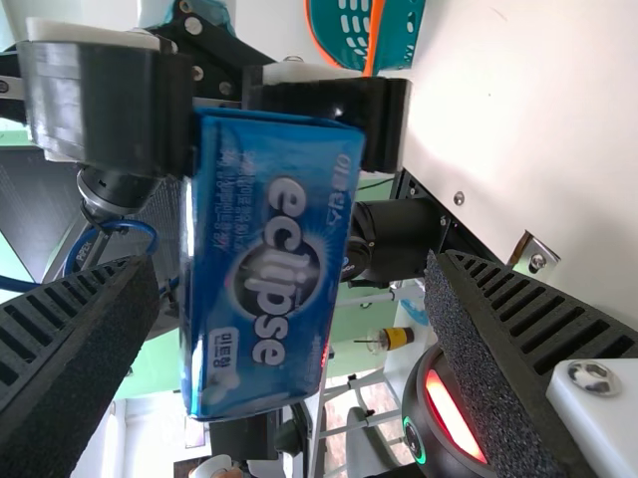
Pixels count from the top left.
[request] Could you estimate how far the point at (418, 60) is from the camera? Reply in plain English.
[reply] Roughly 435 millimeters from the viewpoint.
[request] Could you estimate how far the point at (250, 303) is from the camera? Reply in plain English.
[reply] Roughly 102 millimeters from the viewpoint.
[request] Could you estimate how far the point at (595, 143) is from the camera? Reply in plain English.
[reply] Roughly 256 millimeters from the viewpoint.
